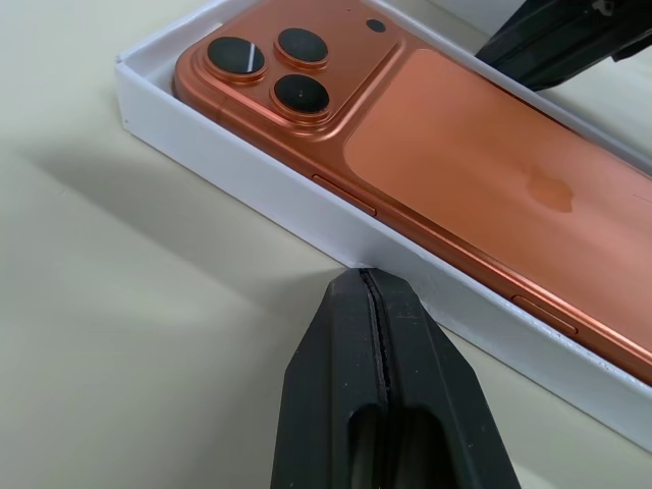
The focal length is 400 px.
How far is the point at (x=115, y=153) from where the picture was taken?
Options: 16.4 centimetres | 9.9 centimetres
9.9 centimetres
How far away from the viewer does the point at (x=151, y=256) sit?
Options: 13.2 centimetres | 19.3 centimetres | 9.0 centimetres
9.0 centimetres
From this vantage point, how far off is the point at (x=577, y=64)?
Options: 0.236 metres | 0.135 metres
0.135 metres
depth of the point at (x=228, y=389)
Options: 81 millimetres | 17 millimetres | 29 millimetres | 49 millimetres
81 millimetres
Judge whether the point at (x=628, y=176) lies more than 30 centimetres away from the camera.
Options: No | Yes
No
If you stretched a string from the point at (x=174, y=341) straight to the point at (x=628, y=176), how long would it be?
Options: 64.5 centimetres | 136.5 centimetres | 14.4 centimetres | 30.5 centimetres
14.4 centimetres
